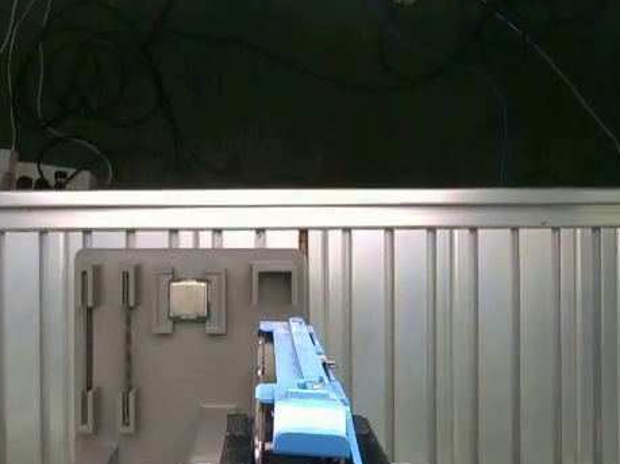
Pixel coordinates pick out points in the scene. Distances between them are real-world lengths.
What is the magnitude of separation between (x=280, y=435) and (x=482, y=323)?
427 mm

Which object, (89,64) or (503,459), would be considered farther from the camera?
(89,64)

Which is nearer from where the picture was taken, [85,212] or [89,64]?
[85,212]

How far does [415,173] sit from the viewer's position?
53.94 inches

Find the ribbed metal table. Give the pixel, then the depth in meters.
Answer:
[513, 348], 0.518 meters

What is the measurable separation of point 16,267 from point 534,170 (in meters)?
1.271

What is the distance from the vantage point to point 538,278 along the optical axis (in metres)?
0.521

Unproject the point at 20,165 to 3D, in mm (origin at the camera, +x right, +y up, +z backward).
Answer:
(-710, 165, -1257)

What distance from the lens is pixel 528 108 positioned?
140.1 cm

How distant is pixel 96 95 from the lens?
50.83 inches

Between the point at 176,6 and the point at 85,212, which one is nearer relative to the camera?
the point at 85,212

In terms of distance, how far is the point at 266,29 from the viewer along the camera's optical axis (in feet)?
4.355

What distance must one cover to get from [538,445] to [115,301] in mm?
418

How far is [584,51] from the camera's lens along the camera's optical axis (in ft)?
4.639

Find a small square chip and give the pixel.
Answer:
(191, 300)

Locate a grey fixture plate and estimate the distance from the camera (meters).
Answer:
[128, 367], 0.466 meters

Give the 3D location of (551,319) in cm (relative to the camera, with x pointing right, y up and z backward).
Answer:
(22.9, -8.3, -52.2)

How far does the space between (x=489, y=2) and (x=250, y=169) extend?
0.742 meters

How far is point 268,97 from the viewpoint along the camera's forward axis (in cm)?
132.9

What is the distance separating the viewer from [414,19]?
136.3cm
